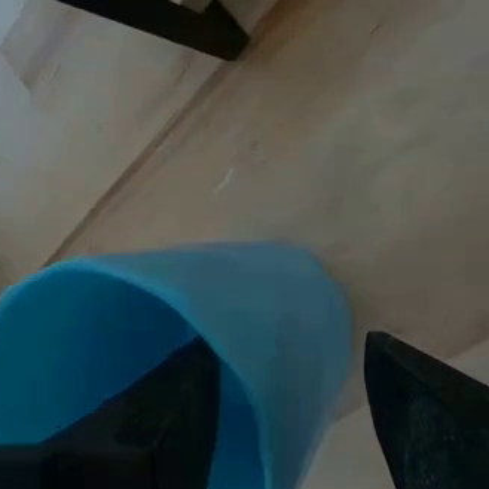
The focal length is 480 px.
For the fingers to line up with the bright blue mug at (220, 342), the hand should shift 17 millimetres to the left.
